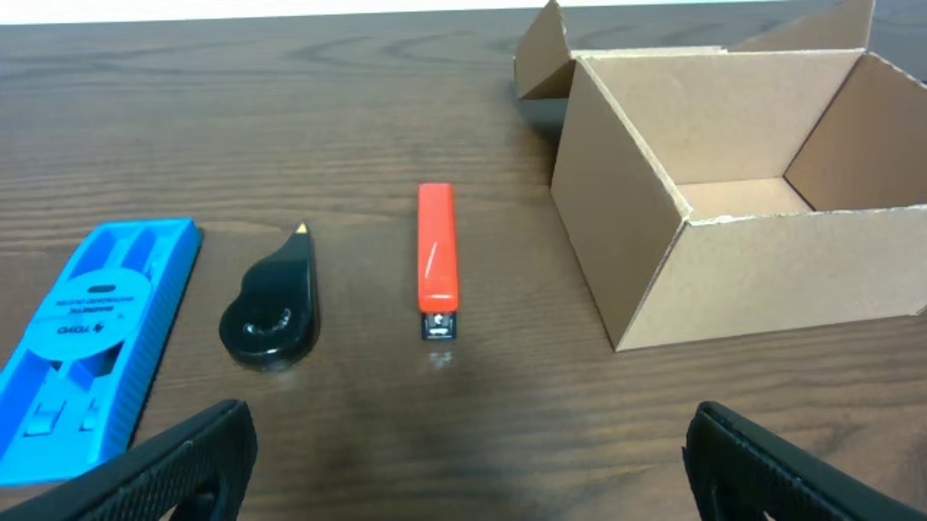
- Suppose the arm on whichever side of the frame is closer handles the black tape dispenser. Is that the left-side arm?
- Yes
- Is the gripper's right side, from the camera's view, the side facing the black tape dispenser?
- No
- If the camera pans left, will the blue case at pixel (76, 378) drift toward the middle of the frame?
- Yes
